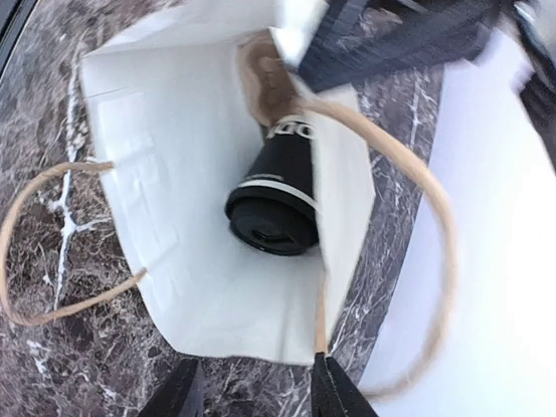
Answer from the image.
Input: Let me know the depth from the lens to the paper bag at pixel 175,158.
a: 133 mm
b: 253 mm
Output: b: 253 mm
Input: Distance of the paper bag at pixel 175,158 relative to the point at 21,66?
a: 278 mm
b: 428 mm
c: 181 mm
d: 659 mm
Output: c: 181 mm
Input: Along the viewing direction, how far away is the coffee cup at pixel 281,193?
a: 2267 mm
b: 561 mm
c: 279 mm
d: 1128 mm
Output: c: 279 mm
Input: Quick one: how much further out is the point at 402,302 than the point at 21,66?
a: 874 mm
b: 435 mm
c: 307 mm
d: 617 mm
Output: b: 435 mm
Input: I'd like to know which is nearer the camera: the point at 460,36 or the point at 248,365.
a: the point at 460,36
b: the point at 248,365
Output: a: the point at 460,36
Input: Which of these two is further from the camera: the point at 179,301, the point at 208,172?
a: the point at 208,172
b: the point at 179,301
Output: a: the point at 208,172
